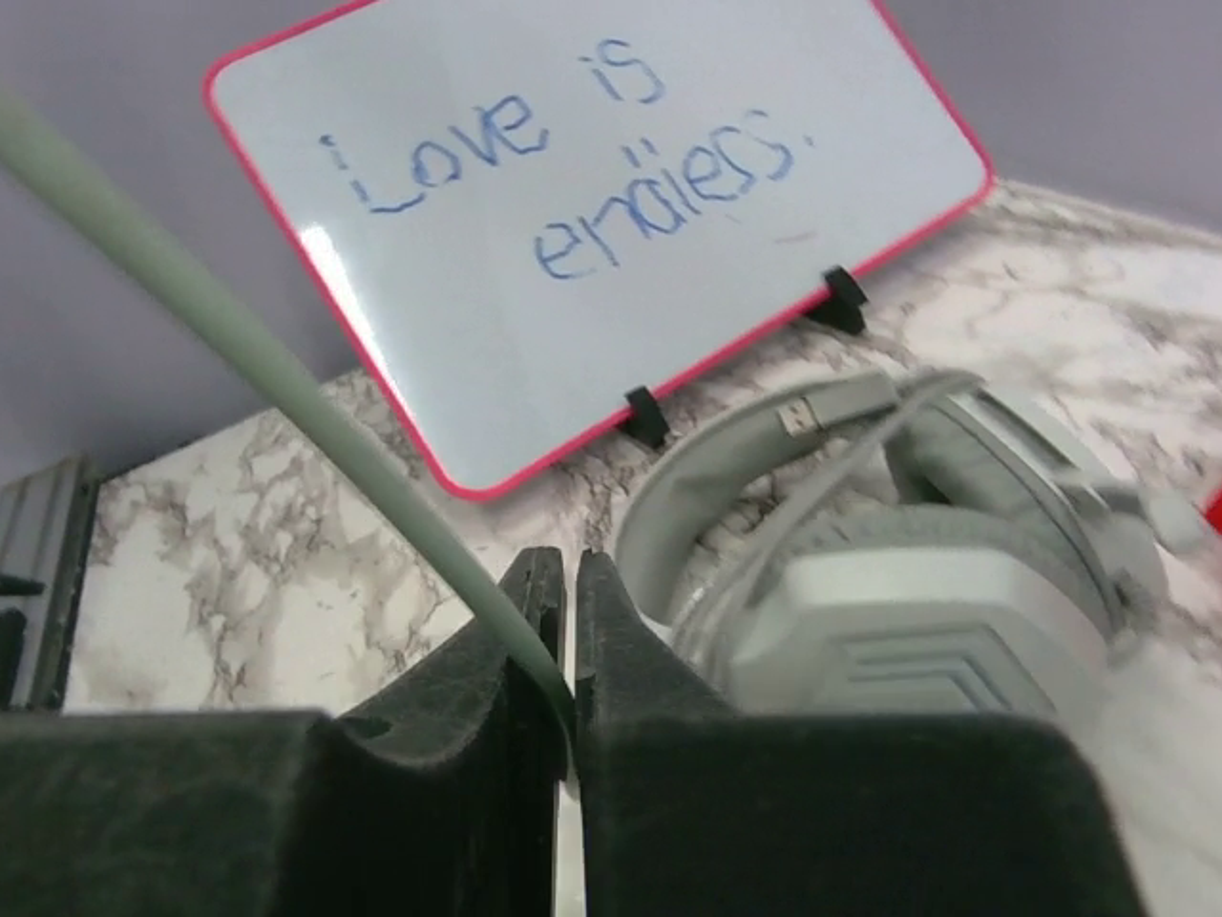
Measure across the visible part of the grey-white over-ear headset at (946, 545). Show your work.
Physical size ≈ 20.5 cm
Edge pixels: (620, 529), (1160, 557)
Size in pixels = √((1160 − 620)² + (557 − 529)²) = 541 px
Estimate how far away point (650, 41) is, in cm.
52.4
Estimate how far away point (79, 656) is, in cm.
48.1
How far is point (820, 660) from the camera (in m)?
0.256
